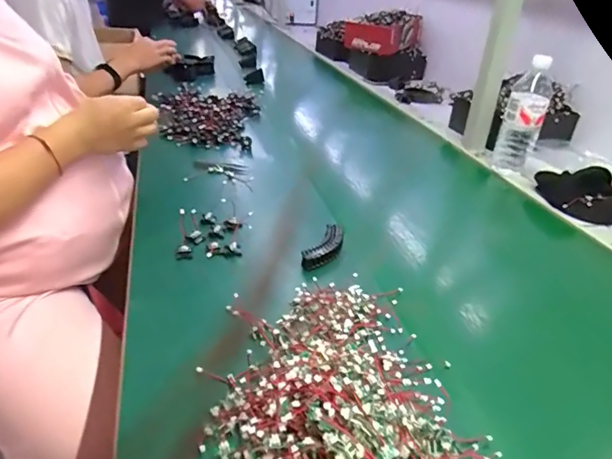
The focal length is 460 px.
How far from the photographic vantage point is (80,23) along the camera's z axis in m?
1.085

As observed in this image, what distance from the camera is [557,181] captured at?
85.1 cm

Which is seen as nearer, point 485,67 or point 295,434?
point 295,434

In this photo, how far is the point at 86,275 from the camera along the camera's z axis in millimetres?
694

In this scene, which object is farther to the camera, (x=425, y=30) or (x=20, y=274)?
(x=425, y=30)

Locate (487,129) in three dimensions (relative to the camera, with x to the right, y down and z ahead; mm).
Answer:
(408, -226, 1025)

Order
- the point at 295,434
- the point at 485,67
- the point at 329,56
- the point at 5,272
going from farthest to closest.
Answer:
the point at 329,56 > the point at 485,67 > the point at 5,272 > the point at 295,434

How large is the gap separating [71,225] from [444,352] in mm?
964

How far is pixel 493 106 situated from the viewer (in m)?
1.017

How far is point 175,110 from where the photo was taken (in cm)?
110.5

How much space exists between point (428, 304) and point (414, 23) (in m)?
1.037

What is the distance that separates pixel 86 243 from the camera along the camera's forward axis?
2.168ft

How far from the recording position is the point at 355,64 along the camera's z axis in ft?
5.889

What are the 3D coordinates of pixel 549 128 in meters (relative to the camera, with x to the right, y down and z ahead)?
(0.599, -0.248, 1.120)

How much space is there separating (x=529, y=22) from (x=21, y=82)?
110.5 centimetres

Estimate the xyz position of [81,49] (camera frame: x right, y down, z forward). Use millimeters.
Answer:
(-557, -445, 1127)

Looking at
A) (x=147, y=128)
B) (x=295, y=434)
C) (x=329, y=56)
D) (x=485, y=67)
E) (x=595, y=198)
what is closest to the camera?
(x=295, y=434)

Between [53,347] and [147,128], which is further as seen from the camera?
[147,128]

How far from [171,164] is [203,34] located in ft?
5.597

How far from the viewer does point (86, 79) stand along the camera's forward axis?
113.9cm

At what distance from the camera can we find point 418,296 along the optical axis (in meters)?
1.304

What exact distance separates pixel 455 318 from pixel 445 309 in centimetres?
3.6

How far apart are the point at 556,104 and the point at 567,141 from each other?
10.0cm
